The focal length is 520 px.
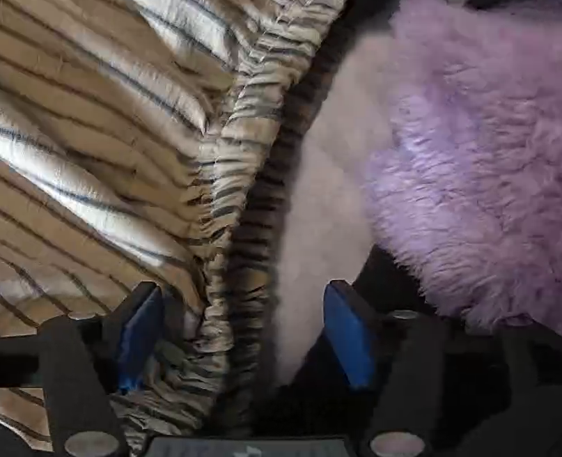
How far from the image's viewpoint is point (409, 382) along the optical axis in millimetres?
80

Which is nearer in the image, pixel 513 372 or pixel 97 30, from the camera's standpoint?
pixel 513 372

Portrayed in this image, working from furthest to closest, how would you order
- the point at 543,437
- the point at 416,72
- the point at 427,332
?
the point at 416,72 → the point at 427,332 → the point at 543,437

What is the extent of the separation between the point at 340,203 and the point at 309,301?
35mm

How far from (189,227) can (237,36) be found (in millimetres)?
74

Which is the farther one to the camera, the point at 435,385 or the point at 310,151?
the point at 310,151

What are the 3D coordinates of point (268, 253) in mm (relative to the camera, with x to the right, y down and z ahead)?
(-4, 8, 177)

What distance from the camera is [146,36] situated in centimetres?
18.6

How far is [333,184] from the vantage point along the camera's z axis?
18.0 cm

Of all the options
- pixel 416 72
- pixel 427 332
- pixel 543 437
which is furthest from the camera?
pixel 416 72

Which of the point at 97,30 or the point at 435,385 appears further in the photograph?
the point at 97,30

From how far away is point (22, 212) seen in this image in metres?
0.17

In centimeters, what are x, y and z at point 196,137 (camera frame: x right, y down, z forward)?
(-3.1, -3.3, 18.5)

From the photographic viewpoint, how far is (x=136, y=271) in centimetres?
16.8

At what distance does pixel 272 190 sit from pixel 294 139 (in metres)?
0.02

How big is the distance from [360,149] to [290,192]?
0.03 m

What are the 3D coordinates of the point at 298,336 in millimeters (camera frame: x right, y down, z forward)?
(6, 37, 173)

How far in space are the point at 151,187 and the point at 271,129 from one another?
4.8 centimetres

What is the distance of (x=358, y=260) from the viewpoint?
175 mm

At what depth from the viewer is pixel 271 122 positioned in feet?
0.56

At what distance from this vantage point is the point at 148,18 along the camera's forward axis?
0.19m

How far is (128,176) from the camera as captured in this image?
0.589 ft

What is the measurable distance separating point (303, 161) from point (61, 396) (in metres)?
0.13
